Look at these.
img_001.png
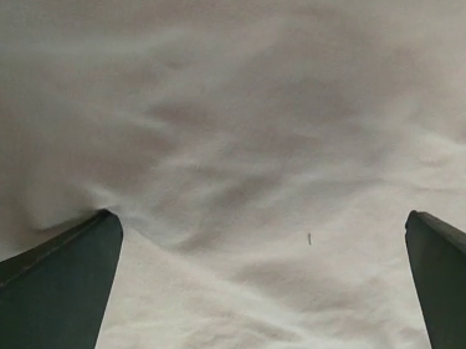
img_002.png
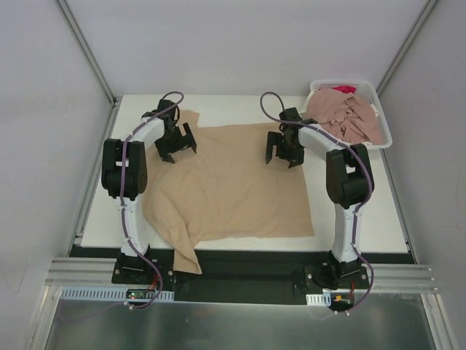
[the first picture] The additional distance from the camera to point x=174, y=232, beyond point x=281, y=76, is 3 cm.
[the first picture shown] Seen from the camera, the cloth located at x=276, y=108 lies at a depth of 14 cm.
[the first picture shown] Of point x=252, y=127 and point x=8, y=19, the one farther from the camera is point x=252, y=127.
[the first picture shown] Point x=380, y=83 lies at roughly 14 cm from the camera.
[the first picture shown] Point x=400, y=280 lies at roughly 20 cm from the camera.
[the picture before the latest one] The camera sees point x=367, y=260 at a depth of 19 cm.
